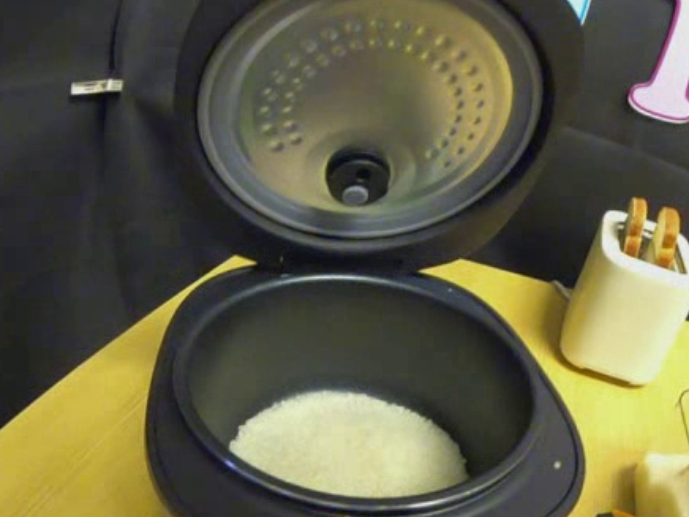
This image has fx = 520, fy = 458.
[request] Estimate the distance that separates the rice cooker seen at x=365, y=459 and the spot at pixel x=269, y=413.
[reply] 8.1cm.
[request] Estimate the distance that separates the spot at pixel x=402, y=323 and the spot at pixel x=504, y=448.
[reply] 12.8cm.
[request] Estimate the distance that separates the spot at pixel x=125, y=206 and the spot at pixel x=591, y=231.
[reply] 83.6cm.
[request] Estimate the distance that separates the spot at pixel x=498, y=471 and the spot at pixel x=441, y=48.
[reply] 25.6cm.
[request] What's the depth of the rice cooker seen at x=365, y=459 in this frame?
[reply] 32.0cm.
[request] Could you estimate how far the spot at pixel x=504, y=448 is from the camera?
[reply] 26.9cm.
